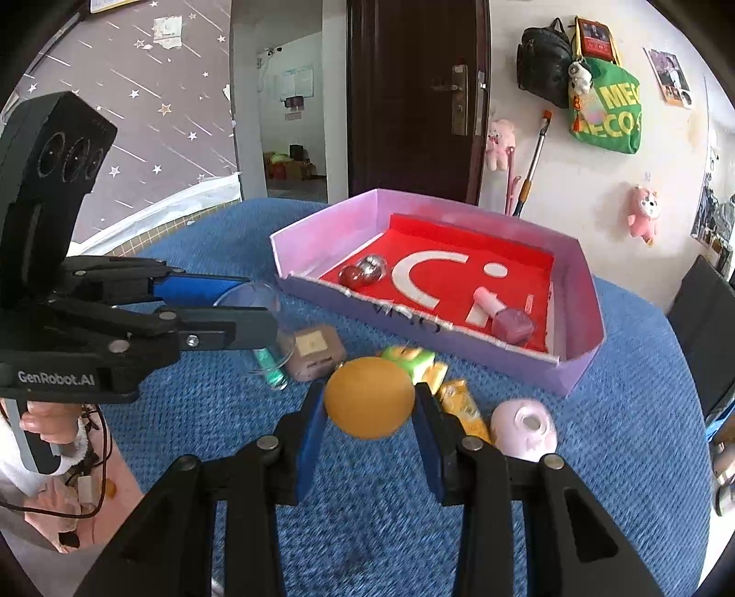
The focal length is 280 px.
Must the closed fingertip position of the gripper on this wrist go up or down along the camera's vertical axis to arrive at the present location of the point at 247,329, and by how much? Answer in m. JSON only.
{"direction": "up", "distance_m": 0.032}

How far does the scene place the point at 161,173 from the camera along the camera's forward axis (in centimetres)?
53.3

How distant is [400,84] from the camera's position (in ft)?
2.72

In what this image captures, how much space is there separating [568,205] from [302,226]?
1.20 meters

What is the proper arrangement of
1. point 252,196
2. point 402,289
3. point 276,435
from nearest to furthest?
point 276,435, point 402,289, point 252,196

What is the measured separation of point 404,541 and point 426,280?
0.27m

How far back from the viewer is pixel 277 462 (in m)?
0.07

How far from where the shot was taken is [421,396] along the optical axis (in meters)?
0.11

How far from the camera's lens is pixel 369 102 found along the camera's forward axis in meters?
1.03

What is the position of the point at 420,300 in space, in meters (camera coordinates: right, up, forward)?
(0.055, 0.020, 0.296)

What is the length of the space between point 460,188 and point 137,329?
1007mm

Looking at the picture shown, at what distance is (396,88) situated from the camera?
85.7cm

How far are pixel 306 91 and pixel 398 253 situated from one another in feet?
14.34

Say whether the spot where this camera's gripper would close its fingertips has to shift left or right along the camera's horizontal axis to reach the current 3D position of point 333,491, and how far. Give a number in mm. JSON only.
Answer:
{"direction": "left", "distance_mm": 22}

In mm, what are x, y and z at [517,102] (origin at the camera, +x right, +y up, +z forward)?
(634, 917, 802)

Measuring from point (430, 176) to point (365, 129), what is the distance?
48.4 centimetres

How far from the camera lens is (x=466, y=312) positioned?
281 millimetres

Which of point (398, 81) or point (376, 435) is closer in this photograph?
point (376, 435)

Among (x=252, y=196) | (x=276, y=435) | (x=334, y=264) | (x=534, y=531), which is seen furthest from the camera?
(x=252, y=196)

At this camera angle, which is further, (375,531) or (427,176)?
(427,176)

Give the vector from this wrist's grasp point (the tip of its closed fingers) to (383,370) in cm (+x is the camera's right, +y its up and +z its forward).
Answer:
(0.5, 1.4, -1.0)

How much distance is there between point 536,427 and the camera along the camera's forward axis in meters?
0.15

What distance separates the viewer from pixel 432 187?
3.213 ft

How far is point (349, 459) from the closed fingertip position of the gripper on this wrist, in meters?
0.07

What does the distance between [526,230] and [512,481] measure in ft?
1.17

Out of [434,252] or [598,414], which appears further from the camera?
[434,252]

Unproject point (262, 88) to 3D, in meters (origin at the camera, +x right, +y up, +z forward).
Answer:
(-1.803, 3.929, 3.358)
